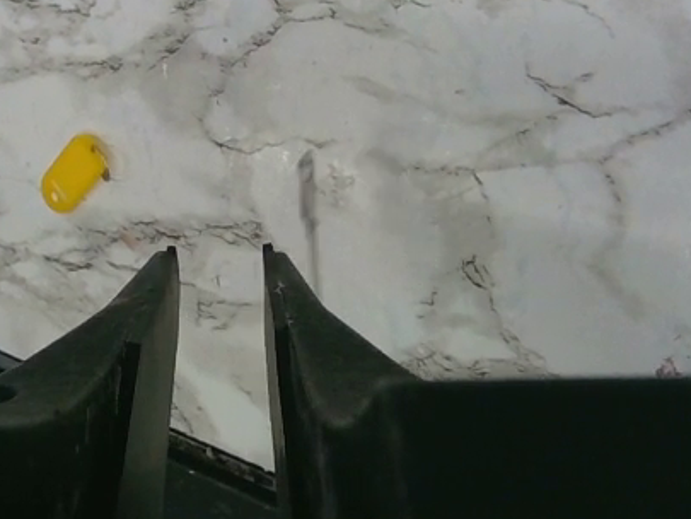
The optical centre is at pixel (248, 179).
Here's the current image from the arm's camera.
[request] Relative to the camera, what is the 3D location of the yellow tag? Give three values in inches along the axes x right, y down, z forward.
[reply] (-3.1, -0.2, 12.3)
